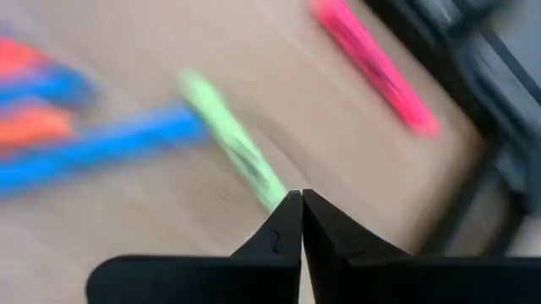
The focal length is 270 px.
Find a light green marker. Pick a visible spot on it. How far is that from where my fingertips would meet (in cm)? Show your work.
Where the fingertips would meet: pixel (298, 199), depth ≈ 10.9 cm
Light green marker: pixel (205, 100), depth ≈ 16.1 cm
Ahead = object depth - fingertip depth = 16.1 - 10.9 = 5.2 cm
Right of the fingertips ≈ -5.0 cm
Down from the fingertips ≈ -5.0 cm
Total distance = sqrt(ahead^2 + right^2 + down^2) = sqrt(5.2^2 + (-5.0)^2 + (-5.0)^2) = 8.8 cm
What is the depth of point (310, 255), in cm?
8.7
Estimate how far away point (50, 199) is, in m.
0.144
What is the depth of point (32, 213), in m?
0.142
